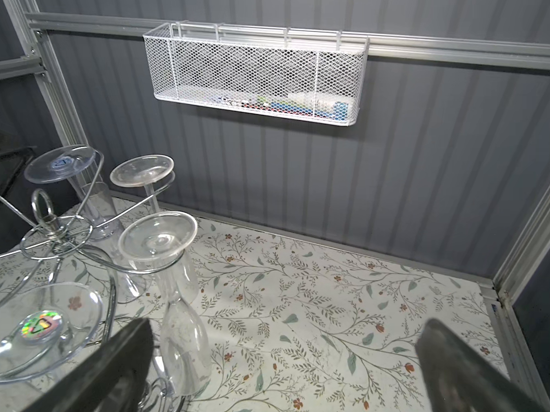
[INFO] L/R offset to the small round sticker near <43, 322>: left: 0.172 metres
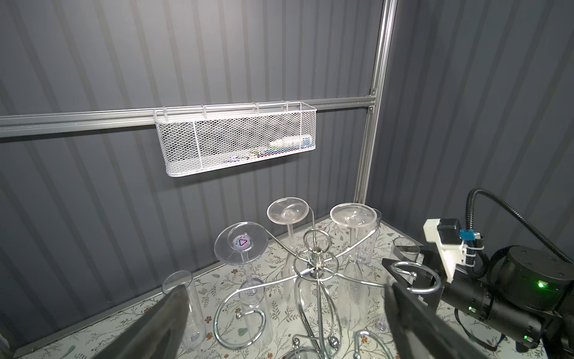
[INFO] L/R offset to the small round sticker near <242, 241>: left: 0.058 metres
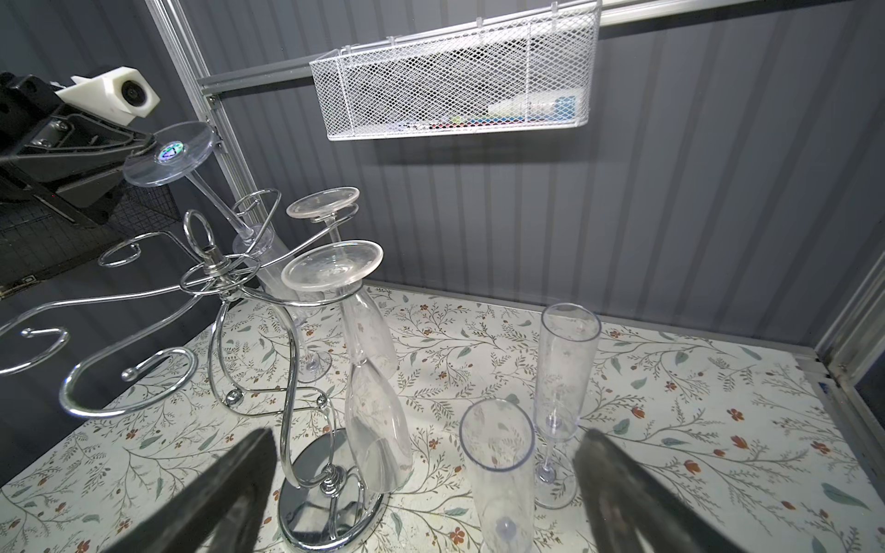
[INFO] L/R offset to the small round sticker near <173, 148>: left: 0.194 metres
